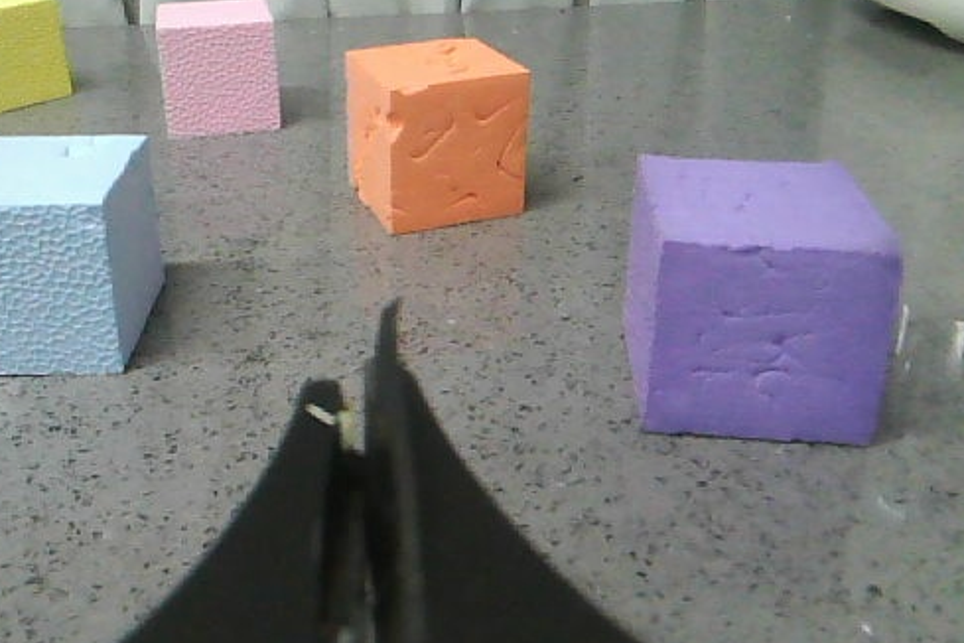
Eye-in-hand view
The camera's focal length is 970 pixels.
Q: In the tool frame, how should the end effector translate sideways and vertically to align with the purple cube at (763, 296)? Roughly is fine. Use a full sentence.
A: To center the purple cube at (763, 296) on the tool axis, the gripper moves 0.10 metres to the right and 0.04 metres down.
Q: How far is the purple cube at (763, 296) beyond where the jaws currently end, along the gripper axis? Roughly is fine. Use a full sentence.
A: Projected onto the approach axis, the distance from the fingertips to the purple cube at (763, 296) comes to 0.12 metres.
